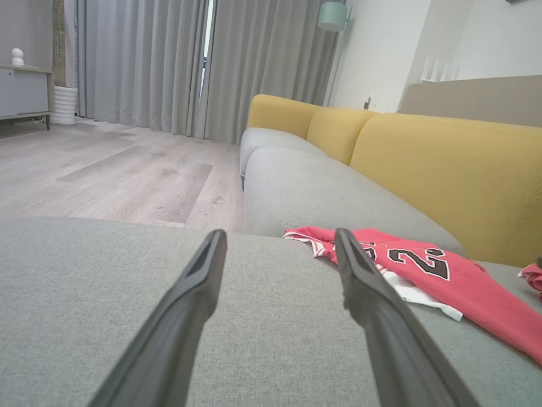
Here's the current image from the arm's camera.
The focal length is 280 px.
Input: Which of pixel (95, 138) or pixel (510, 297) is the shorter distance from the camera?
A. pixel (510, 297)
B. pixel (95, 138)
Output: A
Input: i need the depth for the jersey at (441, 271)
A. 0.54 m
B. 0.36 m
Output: B
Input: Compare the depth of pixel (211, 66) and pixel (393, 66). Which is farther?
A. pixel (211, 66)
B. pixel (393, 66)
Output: A
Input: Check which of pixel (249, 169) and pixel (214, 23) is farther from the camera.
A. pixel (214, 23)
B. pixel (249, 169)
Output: A
